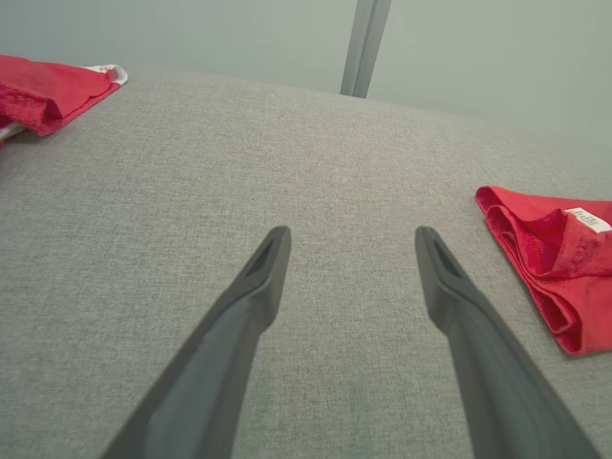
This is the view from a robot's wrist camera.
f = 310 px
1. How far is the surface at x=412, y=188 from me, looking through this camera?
26.5 cm.
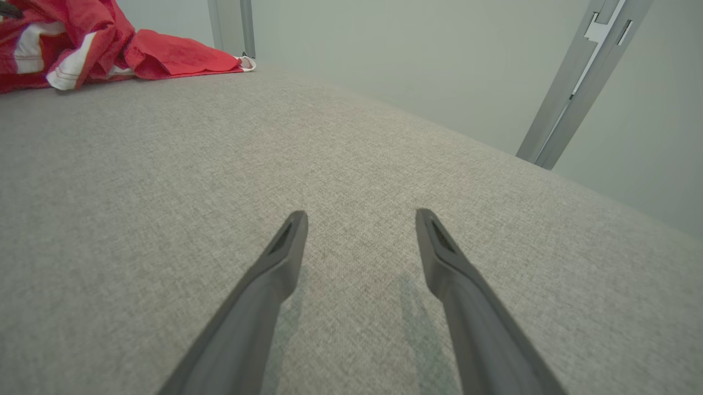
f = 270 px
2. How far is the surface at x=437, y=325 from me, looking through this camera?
10.5 cm.
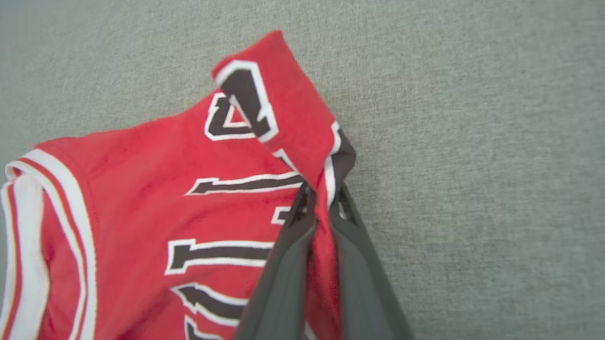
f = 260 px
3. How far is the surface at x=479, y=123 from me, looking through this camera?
11.8 cm.
